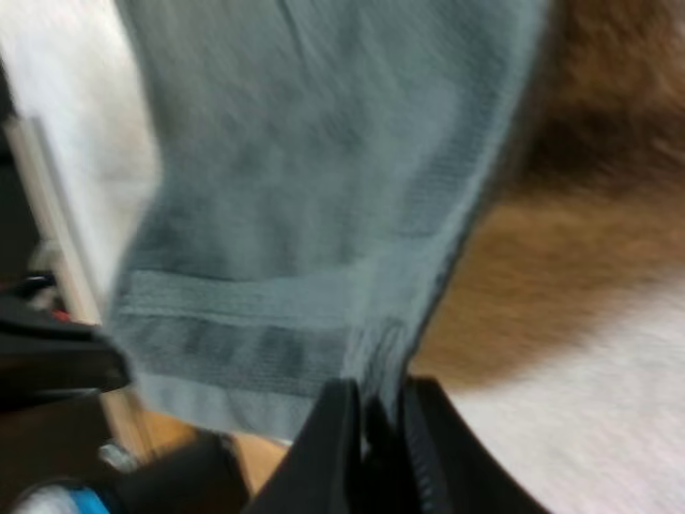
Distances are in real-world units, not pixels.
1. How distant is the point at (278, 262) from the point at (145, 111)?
0.164 metres
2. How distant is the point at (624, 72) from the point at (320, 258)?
0.163 metres
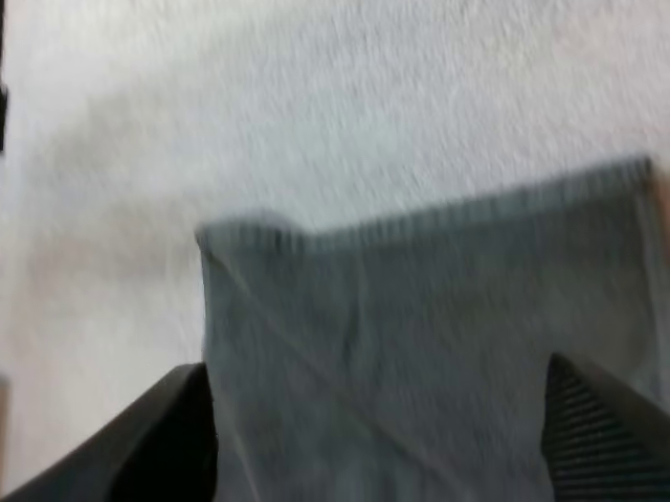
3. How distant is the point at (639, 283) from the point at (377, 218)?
0.138 metres
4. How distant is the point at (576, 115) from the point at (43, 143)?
0.475 metres
